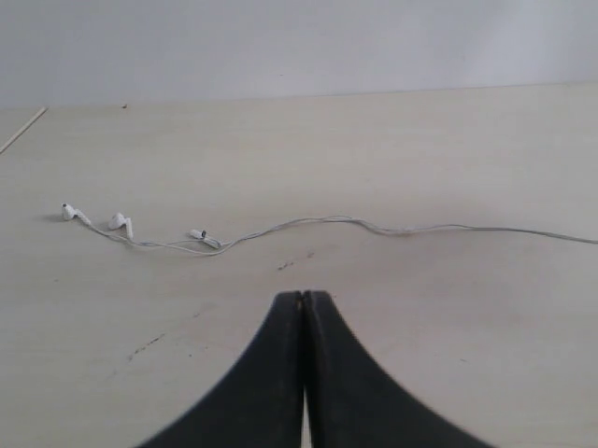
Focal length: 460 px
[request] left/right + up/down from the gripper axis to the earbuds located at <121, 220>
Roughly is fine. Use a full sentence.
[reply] Move the gripper 0.17 meters left and 0.10 meters down.
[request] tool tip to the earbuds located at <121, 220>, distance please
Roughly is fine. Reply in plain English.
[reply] Distance from the fingertips to the earbuds located at <121, 220>: 0.38 meters.
